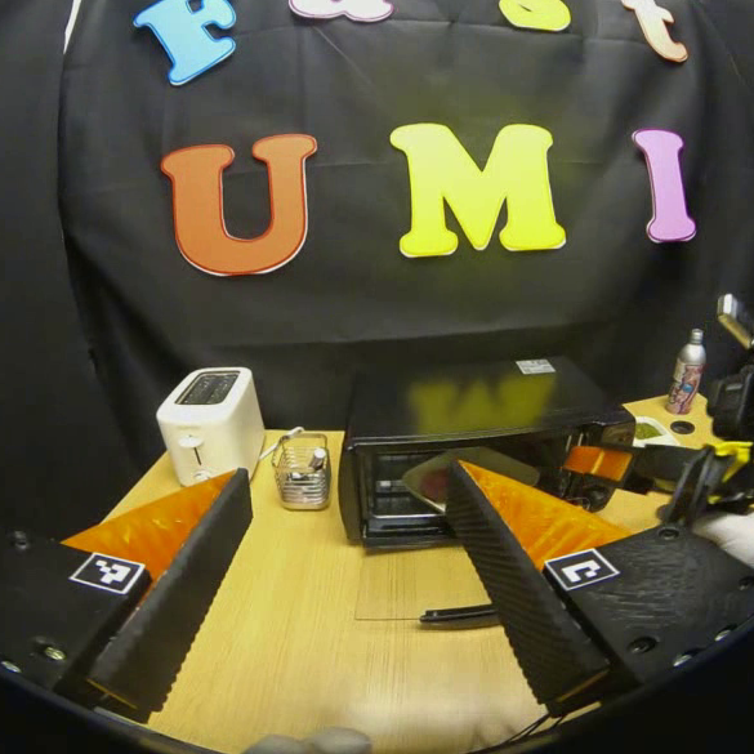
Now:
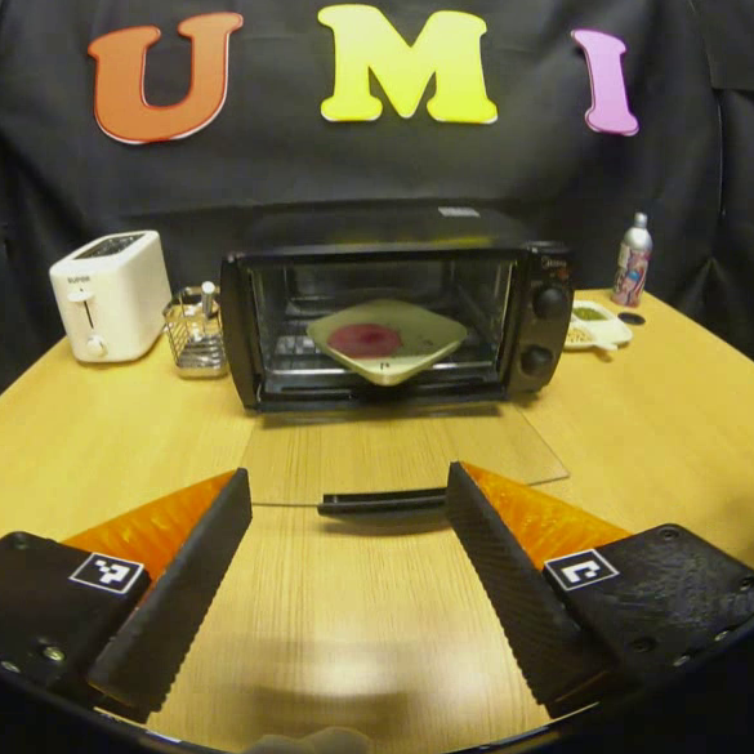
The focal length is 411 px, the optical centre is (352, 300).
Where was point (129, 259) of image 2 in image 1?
[233, 408]
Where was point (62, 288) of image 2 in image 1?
[171, 432]
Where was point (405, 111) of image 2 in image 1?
[479, 243]
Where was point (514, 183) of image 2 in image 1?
[582, 306]
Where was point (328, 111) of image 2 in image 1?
[406, 247]
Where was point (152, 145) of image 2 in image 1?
[238, 277]
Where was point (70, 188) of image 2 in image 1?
[156, 314]
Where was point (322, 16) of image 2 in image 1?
[395, 138]
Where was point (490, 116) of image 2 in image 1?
[559, 241]
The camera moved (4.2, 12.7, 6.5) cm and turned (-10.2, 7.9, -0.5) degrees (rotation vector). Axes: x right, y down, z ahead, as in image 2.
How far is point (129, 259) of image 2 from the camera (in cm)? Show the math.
Match in image 1: (233, 408)
Lens distortion: too large to triangulate
Depth by eye ≈ 45.5 cm
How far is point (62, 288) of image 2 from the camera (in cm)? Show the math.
Match in image 1: (171, 432)
Lens distortion: too large to triangulate
Depth by eye ≈ 41.4 cm
